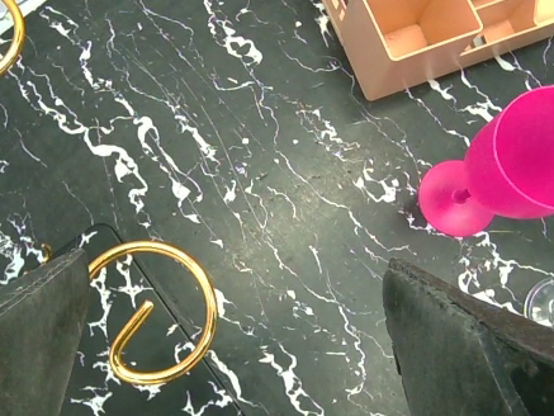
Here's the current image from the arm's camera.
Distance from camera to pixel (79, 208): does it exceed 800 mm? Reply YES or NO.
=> NO
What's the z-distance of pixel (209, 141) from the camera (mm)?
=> 485
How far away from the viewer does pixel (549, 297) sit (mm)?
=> 474
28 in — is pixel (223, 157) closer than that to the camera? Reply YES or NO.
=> YES
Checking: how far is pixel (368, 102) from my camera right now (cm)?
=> 50.0
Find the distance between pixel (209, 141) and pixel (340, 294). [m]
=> 0.192
